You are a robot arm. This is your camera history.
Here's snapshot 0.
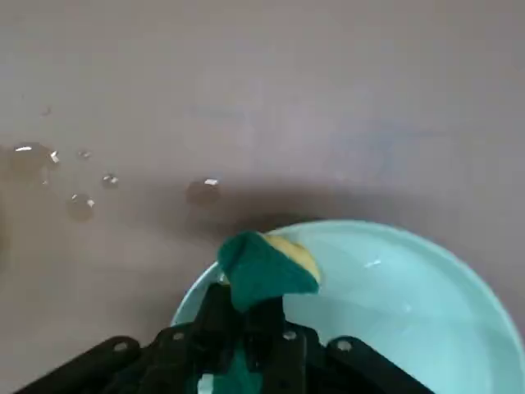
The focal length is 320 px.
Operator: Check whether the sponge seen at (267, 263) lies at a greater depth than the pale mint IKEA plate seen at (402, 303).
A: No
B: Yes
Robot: A: No
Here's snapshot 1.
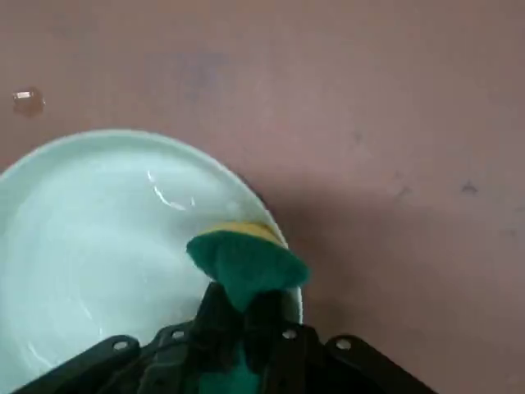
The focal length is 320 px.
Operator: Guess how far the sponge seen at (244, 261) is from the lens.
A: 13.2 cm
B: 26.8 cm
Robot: A: 13.2 cm
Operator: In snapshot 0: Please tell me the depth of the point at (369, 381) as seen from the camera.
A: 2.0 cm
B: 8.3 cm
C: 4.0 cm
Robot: B: 8.3 cm
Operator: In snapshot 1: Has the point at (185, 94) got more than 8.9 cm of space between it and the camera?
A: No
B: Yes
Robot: B: Yes
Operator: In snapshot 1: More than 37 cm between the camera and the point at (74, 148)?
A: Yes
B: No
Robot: B: No
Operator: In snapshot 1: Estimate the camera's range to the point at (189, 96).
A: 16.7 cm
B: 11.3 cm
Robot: A: 16.7 cm
